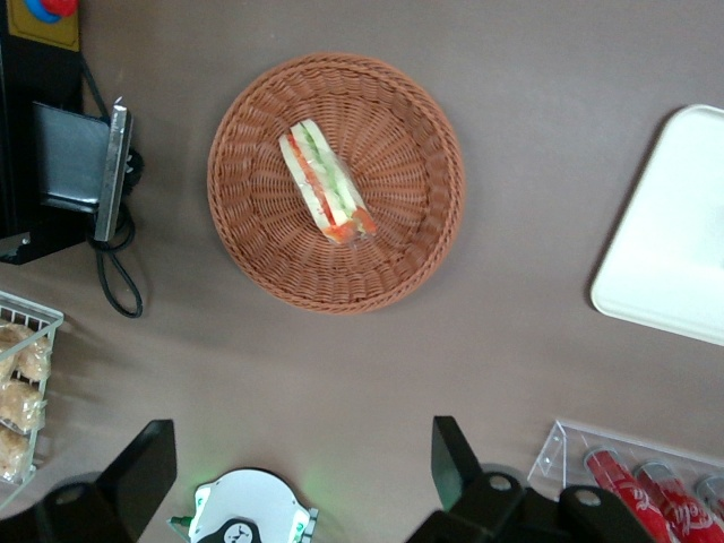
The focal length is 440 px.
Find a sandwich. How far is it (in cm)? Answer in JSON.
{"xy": [325, 187], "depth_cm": 45.0}
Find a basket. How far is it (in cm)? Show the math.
Location: (396, 221)
Endpoints: (335, 54), (335, 313)
Apparent span = 313 - 54 = 259 px
True span: about 29.1 cm
Distance = focal length * true span / apparent span = 440 * 29.1 / 259 = 49.4 cm
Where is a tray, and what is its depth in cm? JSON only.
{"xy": [680, 249], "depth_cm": 55.2}
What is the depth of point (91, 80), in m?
0.53
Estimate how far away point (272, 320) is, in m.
0.62
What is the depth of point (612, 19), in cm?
47.8
